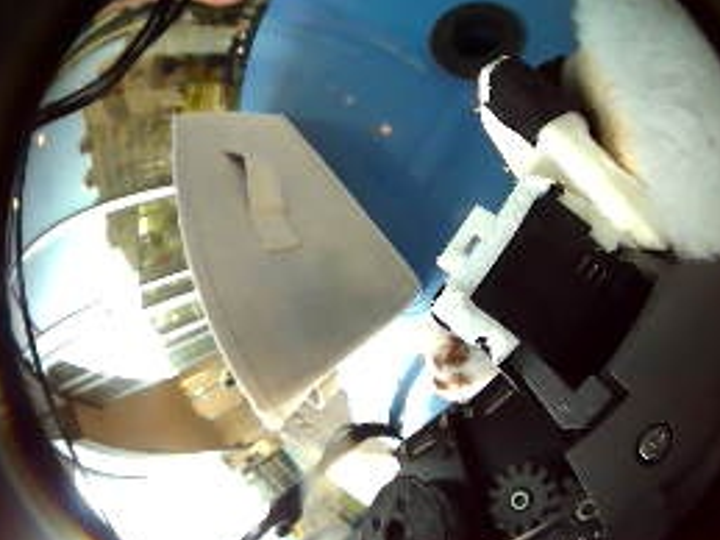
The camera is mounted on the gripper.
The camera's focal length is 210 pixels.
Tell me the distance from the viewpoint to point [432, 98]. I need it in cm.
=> 12.7 centimeters or so.
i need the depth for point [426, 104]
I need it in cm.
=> I'd estimate 13.2 centimeters.
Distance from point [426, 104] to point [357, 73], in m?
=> Just about 0.096 meters.
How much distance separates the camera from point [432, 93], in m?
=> 0.125 meters, roughly.
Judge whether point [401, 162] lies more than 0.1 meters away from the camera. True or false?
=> True
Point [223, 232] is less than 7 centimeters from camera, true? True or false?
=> False
